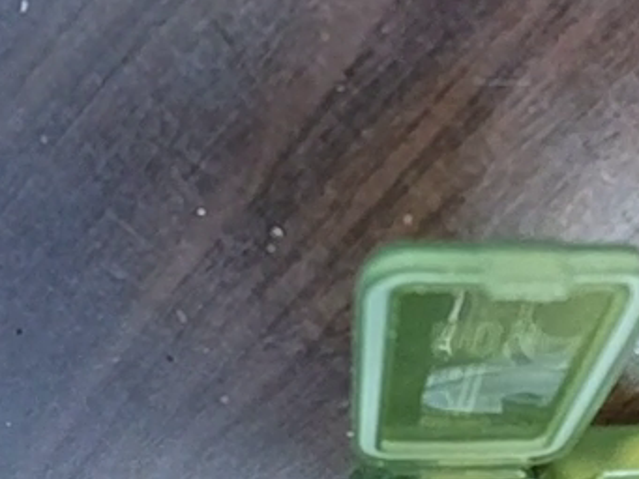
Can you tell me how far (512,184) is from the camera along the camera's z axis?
9.9cm

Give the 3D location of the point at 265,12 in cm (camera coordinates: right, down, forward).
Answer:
(-1.0, -3.9, 10.3)

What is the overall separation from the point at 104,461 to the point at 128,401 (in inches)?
0.74

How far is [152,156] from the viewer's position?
11.3cm

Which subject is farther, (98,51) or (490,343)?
(98,51)

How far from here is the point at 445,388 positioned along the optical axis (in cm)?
6.9

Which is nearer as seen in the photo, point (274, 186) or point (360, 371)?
point (360, 371)

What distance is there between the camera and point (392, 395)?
7.0 centimetres

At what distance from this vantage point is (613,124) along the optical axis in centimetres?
9.3

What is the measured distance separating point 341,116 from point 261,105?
1.4cm

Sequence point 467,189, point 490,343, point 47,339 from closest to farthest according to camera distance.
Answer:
1. point 490,343
2. point 467,189
3. point 47,339

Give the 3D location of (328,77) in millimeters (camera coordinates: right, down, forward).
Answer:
(1, -27, 103)

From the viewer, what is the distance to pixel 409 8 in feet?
0.32

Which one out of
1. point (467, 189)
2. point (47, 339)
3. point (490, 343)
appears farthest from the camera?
point (47, 339)

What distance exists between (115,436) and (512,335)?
9.8 centimetres

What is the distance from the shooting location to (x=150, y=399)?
0.12m

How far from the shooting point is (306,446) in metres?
0.12

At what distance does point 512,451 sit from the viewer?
0.08 m

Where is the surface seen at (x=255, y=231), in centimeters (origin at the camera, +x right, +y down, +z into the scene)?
(-1.1, -0.1, 11.1)

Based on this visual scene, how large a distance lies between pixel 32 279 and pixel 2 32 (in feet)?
0.17

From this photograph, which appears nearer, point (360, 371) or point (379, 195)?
point (360, 371)

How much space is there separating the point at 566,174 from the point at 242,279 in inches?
2.33

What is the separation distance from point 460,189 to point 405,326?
46mm
